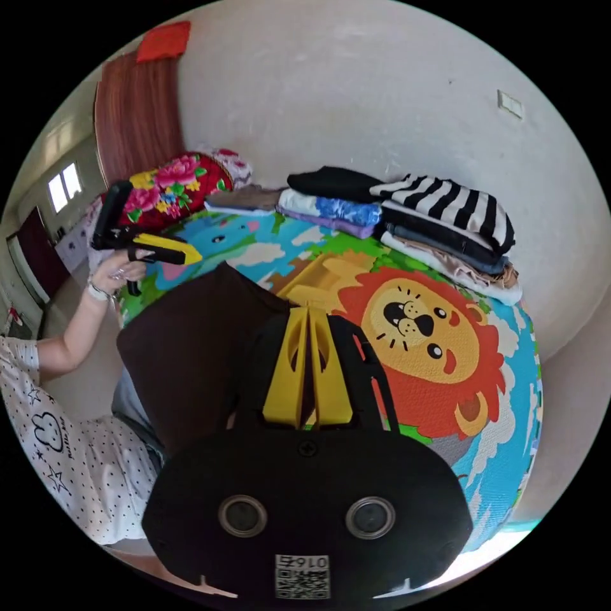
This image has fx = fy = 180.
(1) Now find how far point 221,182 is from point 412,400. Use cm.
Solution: Approx. 154.3 cm.
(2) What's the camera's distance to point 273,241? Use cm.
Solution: Approx. 67.9 cm.
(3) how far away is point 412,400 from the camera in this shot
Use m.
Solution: Approx. 0.286 m.
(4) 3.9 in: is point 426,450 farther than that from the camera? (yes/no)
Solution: No.
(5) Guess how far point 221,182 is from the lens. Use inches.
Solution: Approx. 39.1 in.
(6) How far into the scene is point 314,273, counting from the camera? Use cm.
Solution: Approx. 53.8 cm.
